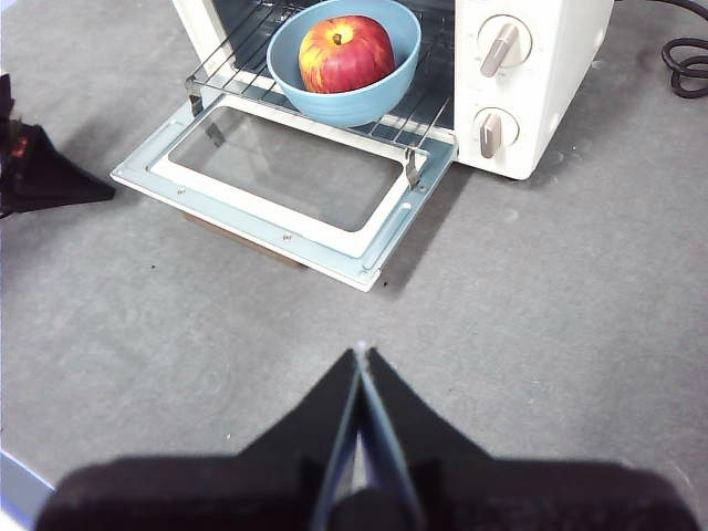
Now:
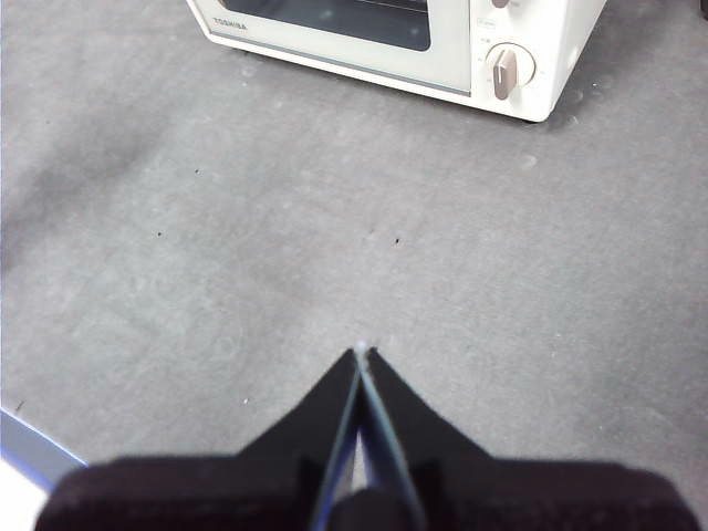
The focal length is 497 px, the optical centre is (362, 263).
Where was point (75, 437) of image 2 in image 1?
[54, 467]
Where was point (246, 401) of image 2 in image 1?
[228, 436]
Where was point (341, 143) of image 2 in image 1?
[335, 188]
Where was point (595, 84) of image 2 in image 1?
[575, 147]
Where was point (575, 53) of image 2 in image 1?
[557, 118]
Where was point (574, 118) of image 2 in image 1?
[555, 178]
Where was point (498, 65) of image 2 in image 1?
[484, 127]
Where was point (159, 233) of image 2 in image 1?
[153, 266]
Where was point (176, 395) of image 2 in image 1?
[159, 428]
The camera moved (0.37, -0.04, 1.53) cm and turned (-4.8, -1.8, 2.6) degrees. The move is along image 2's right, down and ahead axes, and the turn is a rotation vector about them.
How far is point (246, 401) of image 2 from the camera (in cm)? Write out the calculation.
In image 1: (228, 436)
Lens distortion: small
Corrected for the turn = (228, 436) rotated by (4.8, 1.8, -2.6) degrees = (255, 395)
Disparity in x = 255 − 246 = 9 px, too small to triangulate
Depth ≈ 37.2 cm
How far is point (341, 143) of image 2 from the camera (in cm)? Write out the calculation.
In image 1: (335, 188)
Lens distortion: small
Corrected for the turn = (335, 188) rotated by (4.8, 1.8, -2.6) degrees = (346, 146)
Disparity in x = 346 − 341 = 5 px, too small to triangulate
Depth ≈ 47.1 cm
